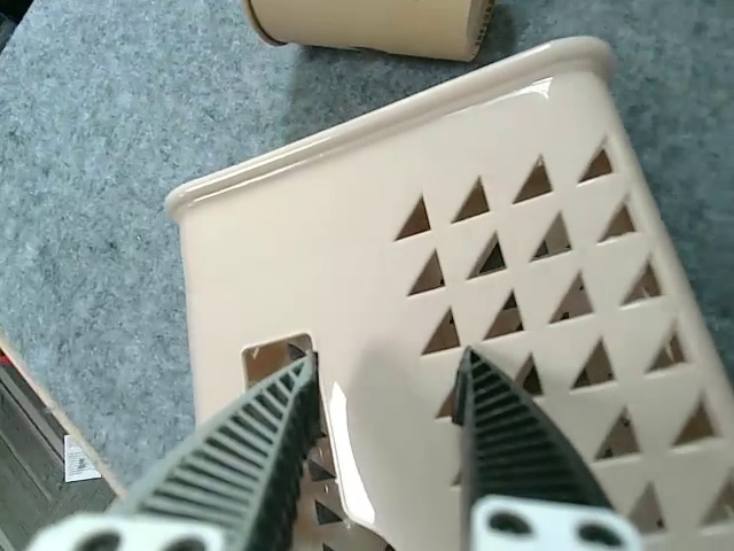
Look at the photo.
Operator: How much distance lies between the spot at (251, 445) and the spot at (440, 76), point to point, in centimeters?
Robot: about 16.7 cm
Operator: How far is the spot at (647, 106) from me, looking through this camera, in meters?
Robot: about 0.167 m
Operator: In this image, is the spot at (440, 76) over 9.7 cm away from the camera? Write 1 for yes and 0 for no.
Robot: 1
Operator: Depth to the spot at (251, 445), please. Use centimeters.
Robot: about 9.3 cm
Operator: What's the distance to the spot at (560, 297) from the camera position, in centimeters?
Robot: about 12.2 cm
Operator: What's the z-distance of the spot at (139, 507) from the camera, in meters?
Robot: about 0.078 m
